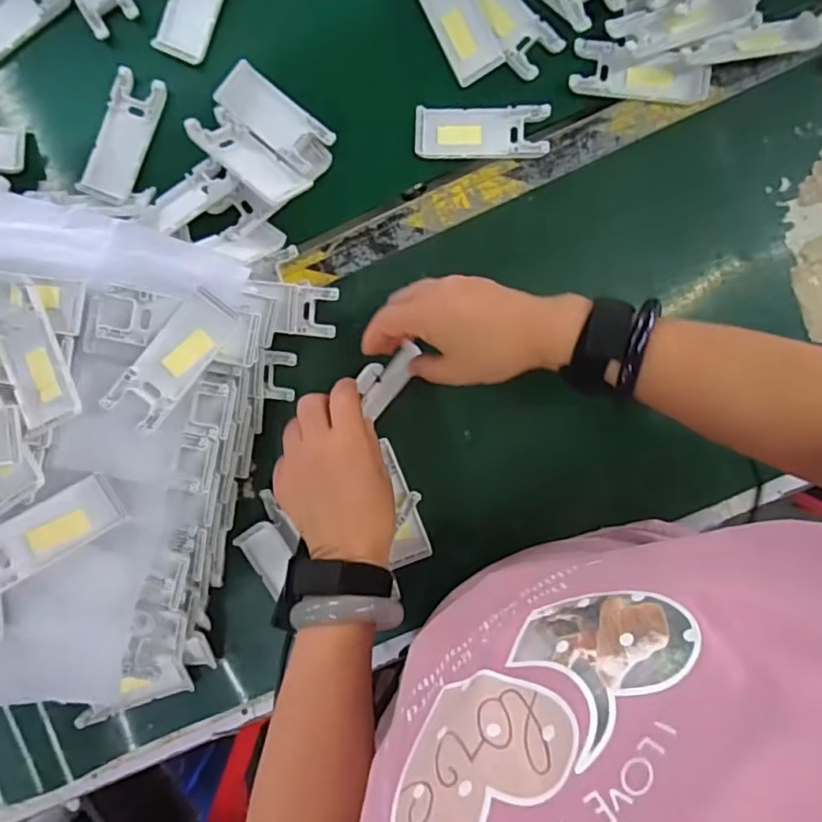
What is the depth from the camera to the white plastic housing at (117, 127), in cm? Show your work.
Edge pixels: (153, 80), (110, 202)
Physical size across the line of sight ≈ 10.5 cm
Apparent size = √((153 − 110)² + (202 − 80)²) = 129 px
Focal length ≈ 590 px
Distance = focal length × physical size ÷ apparent size = 590 × 10.5 ÷ 129 = 48.0 cm
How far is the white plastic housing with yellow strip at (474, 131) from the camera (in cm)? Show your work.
Edge pixels: (414, 142), (549, 142)
Physical size across the line of sight ≈ 10.8 cm
Apparent size = 549 − 414 = 135 px
Distance = focal length × physical size ÷ apparent size = 590 × 10.8 ÷ 135 = 47.2 cm
